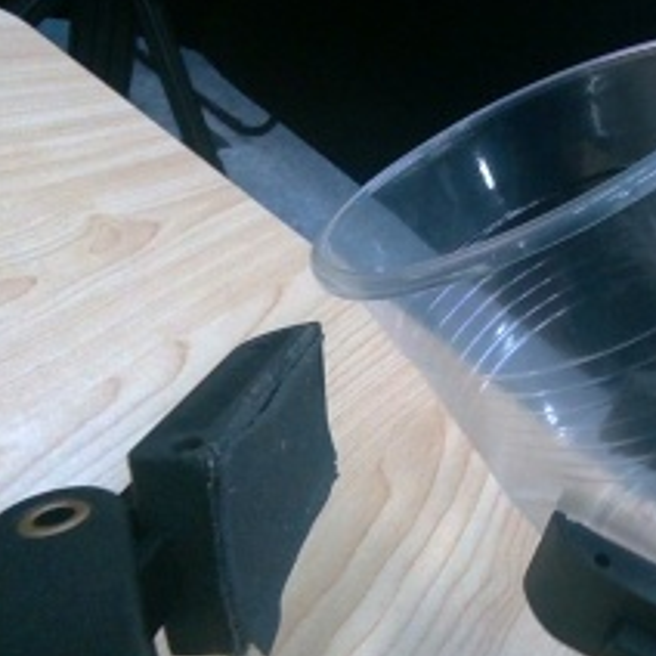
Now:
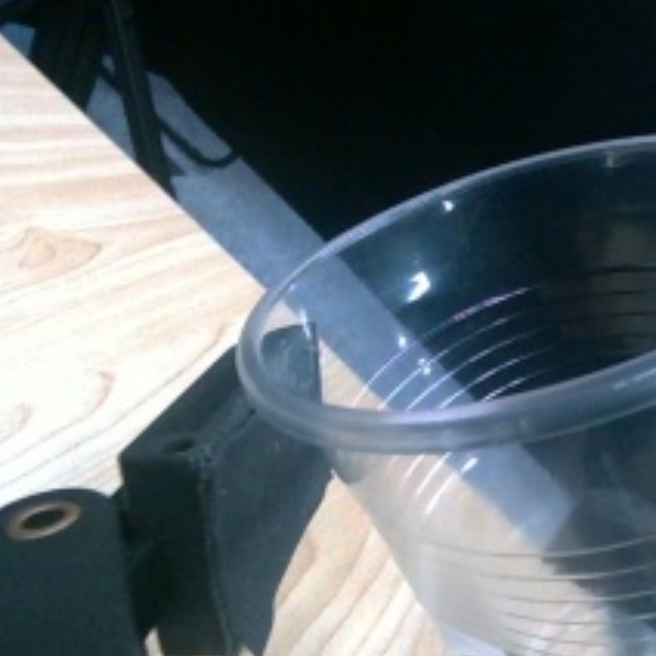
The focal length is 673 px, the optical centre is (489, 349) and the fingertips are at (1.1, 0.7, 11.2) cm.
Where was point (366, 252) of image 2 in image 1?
[398, 191]
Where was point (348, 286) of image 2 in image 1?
[387, 225]
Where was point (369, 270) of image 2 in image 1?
[398, 210]
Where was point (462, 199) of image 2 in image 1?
[473, 132]
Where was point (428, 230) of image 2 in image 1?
[447, 164]
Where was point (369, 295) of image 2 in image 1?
[408, 231]
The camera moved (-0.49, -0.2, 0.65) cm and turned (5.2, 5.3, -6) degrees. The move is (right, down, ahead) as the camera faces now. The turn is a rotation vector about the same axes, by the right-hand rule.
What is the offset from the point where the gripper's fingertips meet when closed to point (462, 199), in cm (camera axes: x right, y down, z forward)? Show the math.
Match in image 1: (473, 132)
Lens distortion: small
Corrected for the turn = (473, 132) rotated by (-5.2, -5.3, 6) degrees = (431, 193)
Parallax in x = 431 - 462 = -31 px
Pixels from centre = 431 - 489 = -58 px
Depth = (focal length · move right - pixels from centre · move ahead) / parallax = (673 · (-0.49) - (-58) · 0.65) / (-31) = (-329.77 - (-37.7)) / (-31) = -292.07 / (-31) = 9.4 cm
Right of the camera = (x - centre x) · depth / focal length = (462 - 489) · 9.4 / 673 = -0.4 cm
Down from the camera = (y - centre y) · depth / focal length = (199 - 349) · 9.4 / 673 = -2.1 cm
From the fingertips = (right, down, depth) - fingertips = (-0.4, -2.1, 9.4) - (1.1, 0.7, 11.2) = (-1.5, -2.8, -1.8) cm
Would closing now pinch that exact spot? no
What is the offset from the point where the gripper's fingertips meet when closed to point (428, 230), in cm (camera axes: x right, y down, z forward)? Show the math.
Match in image 1: (447, 164)
Lens distortion: small
Corrected for the turn = (447, 164) rotated by (-5.2, -5.3, 6) degrees = (402, 220)
Parallax in x = 402 - 428 = -26 px
Pixels from centre = 402 - 489 = -87 px
Depth = (focal length · move right - pixels from centre · move ahead) / parallax = (673 · (-0.49) - (-87) · 0.65) / (-26) = (-329.77 - (-56.55)) / (-26) = -273.22 / (-26) = 10.5 cm
Right of the camera = (x - centre x) · depth / focal length = (428 - 489) · 10.5 / 673 = -1.0 cm
Down from the camera = (y - centre y) · depth / focal length = (230 - 349) · 10.5 / 673 = -1.9 cm
From the fingertips = (right, down, depth) - fingertips = (-1.0, -1.9, 10.5) - (1.1, 0.7, 11.2) = (-2.1, -2.6, -0.7) cm
Would closing now pinch that exact spot? no
